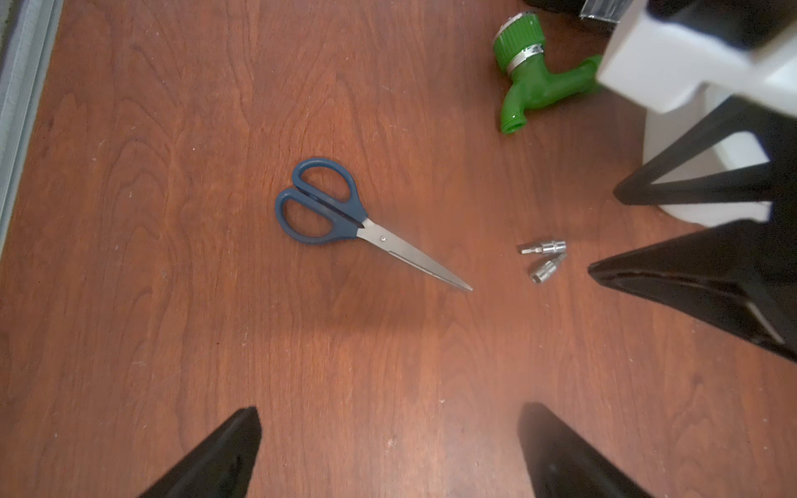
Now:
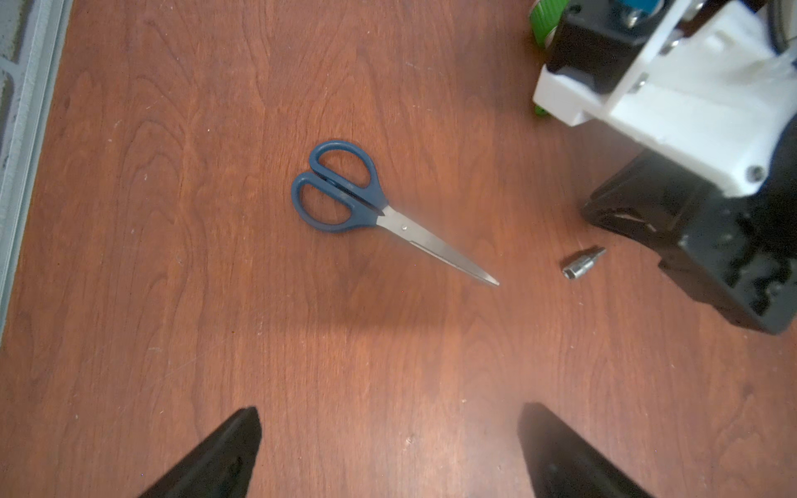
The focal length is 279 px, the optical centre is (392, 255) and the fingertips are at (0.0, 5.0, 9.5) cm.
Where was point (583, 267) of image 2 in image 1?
[548, 272]
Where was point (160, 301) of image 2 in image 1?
[144, 316]
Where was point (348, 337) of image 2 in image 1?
[331, 344]
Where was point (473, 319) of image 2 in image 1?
[449, 323]
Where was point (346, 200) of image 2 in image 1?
[328, 214]
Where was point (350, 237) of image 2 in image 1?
[331, 249]
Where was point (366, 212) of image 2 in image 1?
[347, 225]
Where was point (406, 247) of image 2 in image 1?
[385, 257]
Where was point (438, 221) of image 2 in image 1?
[415, 232]
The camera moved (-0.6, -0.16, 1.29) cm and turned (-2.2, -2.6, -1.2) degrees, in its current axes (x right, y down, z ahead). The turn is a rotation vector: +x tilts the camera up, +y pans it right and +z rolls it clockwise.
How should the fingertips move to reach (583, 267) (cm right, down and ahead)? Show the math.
Same point in image 1: (548, 272)
Lens distortion: small
Corrected for the turn = (548, 272) rotated by (2.2, 2.6, 1.2) degrees = (564, 265)
Parallax in x = 564 - 583 = -19 px
Pixels from centre = 564 - 392 = 172 px
Depth = (focal length · move right - pixels from centre · move ahead) / parallax = (279 · (-0.6) - 172 · 1.29) / (-19) = (-167.4 - 221.88) / (-19) = -389.28 / (-19) = 20.5 cm
Right of the camera = (x - centre x) · depth / focal length = (583 - 392) · 20.5 / 279 = 14.0 cm
Down from the camera = (y - centre y) · depth / focal length = (267 - 255) · 20.5 / 279 = 0.9 cm
Offset = (right, down, depth) - fingertips = (14.0, 0.9, 20.5) - (0.0, 5.0, 9.5) = (14.0, -4.1, 11.0) cm
Is that point where the fingertips would close? no
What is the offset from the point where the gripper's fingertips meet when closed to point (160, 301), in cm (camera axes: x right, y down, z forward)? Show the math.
Same point in image 1: (144, 316)
Lens distortion: small
Corrected for the turn = (144, 316) rotated by (2.2, 2.6, 1.2) degrees = (166, 298)
Parallax in x = 166 - 160 = 6 px, too small to triangulate
Depth ≈ 21.1 cm
Right of the camera ≈ -17.6 cm
Down from the camera ≈ 3.2 cm
Offset = (right, down, depth) - fingertips = (-17.6, 3.2, 21.1) - (0.0, 5.0, 9.5) = (-17.6, -1.8, 11.6) cm
Is that point where the fingertips would close? no
